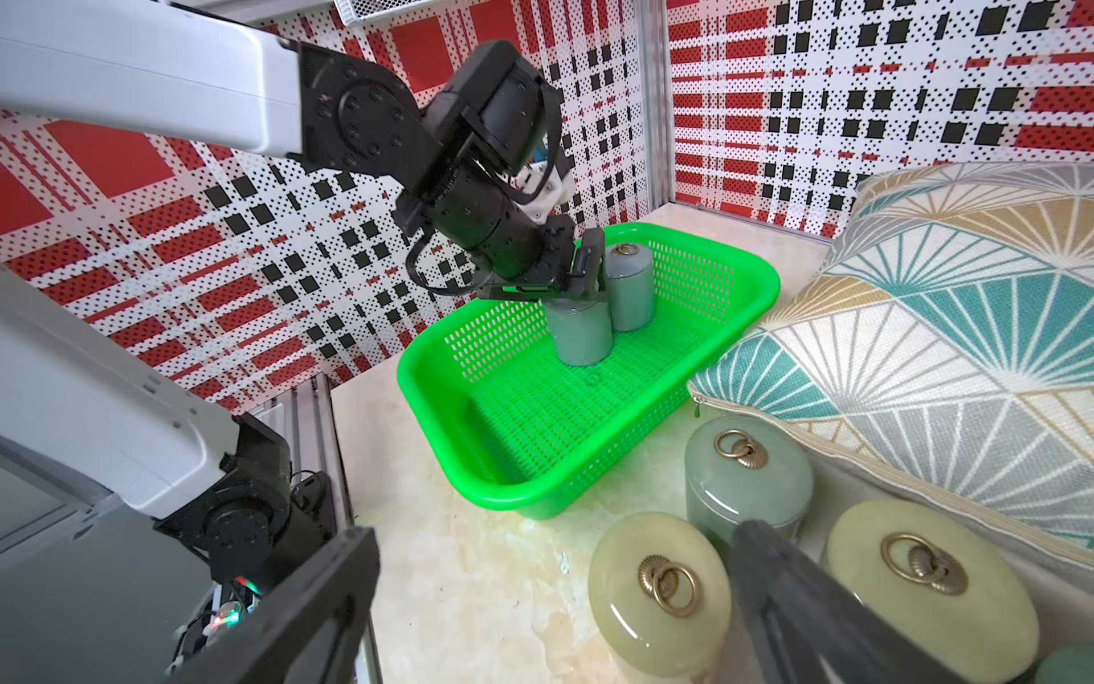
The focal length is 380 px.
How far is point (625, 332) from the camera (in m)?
0.519
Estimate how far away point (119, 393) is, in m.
0.230
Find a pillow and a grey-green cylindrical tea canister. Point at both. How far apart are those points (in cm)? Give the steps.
Pillow: at (921, 364), depth ≈ 22.9 cm
Grey-green cylindrical tea canister: at (628, 264), depth ≈ 47.4 cm
Offset in the image plane ≈ 15.9 cm
Depth offset = 47.4 - 22.9 = 24.5 cm
Straight-line distance = sqrt(offset in the image plane^2 + depth offset^2) = sqrt(15.9^2 + 24.5^2) = 29.2 cm
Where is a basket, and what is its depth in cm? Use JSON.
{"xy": [530, 423], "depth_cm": 44.1}
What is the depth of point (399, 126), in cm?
23.4
